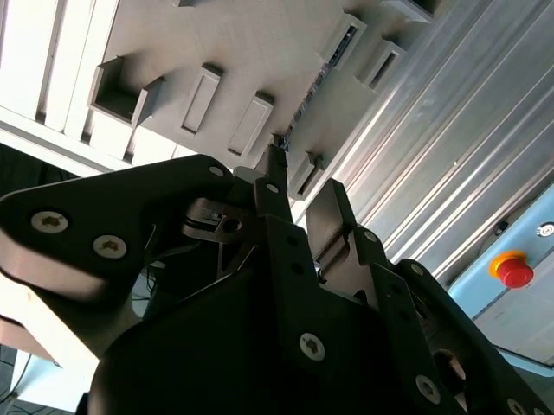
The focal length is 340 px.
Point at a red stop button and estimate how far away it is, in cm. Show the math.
Location: (515, 271)
Edges: (502, 253), (518, 288)
Span in pixels = √((518 - 502)² + (288 - 253)²) = 38 px
Physical span ≈ 3.6 cm
Depth = focal length · physical span / span in pixels = 340 · 3.6 / 38 = 32.2 cm
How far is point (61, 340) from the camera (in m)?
0.067
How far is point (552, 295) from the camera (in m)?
0.374
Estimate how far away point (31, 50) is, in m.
0.274
